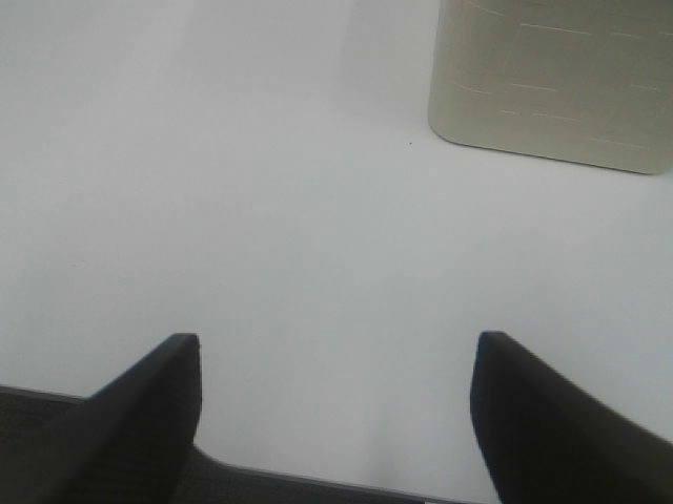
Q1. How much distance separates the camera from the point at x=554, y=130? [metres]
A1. about 0.421 metres

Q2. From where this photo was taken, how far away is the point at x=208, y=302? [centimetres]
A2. about 35.3 centimetres

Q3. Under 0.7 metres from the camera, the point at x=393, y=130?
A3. yes

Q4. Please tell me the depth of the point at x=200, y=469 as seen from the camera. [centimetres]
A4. about 29.4 centimetres

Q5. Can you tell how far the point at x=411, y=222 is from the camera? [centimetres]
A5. about 40.4 centimetres

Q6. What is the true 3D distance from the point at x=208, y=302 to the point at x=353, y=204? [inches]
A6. about 5.3 inches

